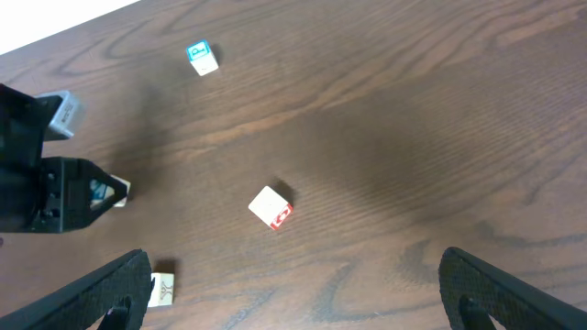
Need the camera-distance difference: the point at column 398, row 39 minus the red-and-white block at column 271, row 206. In centimetres, please.
8.6

What is the distance between the camera and the point at column 372, row 315 (centimetres)?
27.3

What depth does the camera see the point at column 380, row 229 at (centimetres)?
30.0

Compute the depth of the point at column 331, row 188 in camera coordinates. In centimetres, please.
32.6

how far away is the point at column 566, row 261 from the camera in this shot
In centimetres, please.
26.0

What's the distance from my viewpoint to the point at column 524, row 224 (centimetres)?
27.7

Let me know the depth of the point at column 78, row 106. In centimetres, please.
28.5

